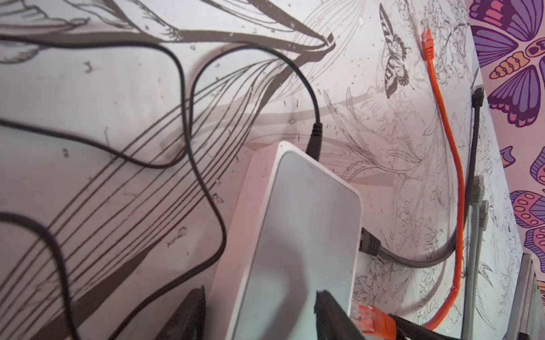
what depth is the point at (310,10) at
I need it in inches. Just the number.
6.6
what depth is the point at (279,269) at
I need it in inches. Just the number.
3.7
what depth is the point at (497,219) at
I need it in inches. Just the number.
16.4
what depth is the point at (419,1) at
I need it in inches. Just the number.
12.1
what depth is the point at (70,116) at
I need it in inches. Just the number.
3.0
